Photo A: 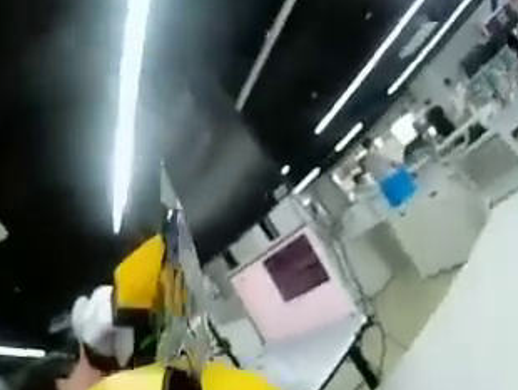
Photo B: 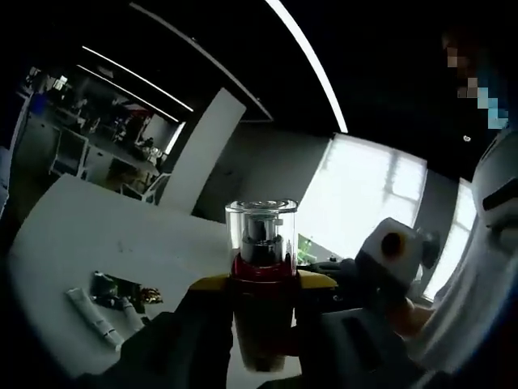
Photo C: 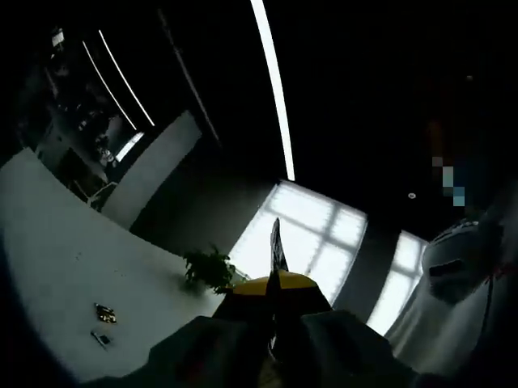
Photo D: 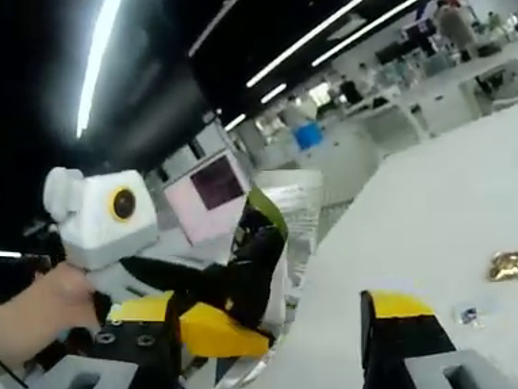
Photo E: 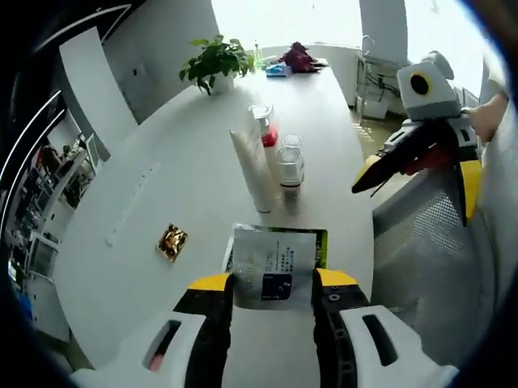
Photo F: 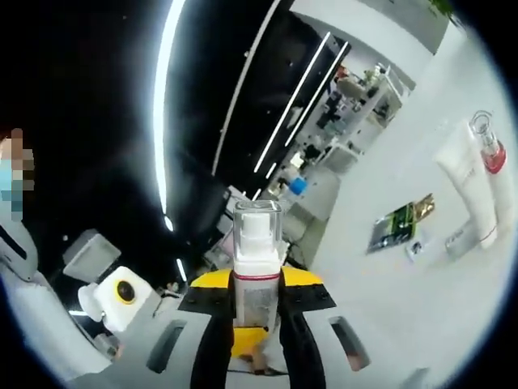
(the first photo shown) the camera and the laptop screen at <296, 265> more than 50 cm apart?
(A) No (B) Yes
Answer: B
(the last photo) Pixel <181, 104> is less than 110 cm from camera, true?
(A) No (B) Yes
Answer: A
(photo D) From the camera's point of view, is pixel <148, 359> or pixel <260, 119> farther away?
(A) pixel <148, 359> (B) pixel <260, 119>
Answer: B
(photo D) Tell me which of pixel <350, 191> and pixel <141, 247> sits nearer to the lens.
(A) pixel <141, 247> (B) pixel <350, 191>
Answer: A
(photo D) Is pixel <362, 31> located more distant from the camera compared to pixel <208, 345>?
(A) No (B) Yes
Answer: B
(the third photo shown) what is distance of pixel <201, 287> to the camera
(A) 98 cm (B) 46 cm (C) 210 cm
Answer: A
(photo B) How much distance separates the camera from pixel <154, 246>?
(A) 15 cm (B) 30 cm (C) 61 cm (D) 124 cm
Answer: C
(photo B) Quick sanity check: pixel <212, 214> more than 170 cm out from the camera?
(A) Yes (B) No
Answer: A
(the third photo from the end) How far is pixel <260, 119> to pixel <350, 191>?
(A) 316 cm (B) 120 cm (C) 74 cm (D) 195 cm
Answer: A
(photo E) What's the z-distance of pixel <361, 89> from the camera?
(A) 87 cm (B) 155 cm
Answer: B
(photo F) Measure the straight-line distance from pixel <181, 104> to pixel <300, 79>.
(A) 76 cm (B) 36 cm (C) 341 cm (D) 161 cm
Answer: C
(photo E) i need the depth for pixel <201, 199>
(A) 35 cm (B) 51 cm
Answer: A
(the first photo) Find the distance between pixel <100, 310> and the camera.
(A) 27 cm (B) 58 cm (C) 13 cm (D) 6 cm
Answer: A
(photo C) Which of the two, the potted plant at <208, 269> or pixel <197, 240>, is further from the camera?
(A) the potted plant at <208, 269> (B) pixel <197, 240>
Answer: B
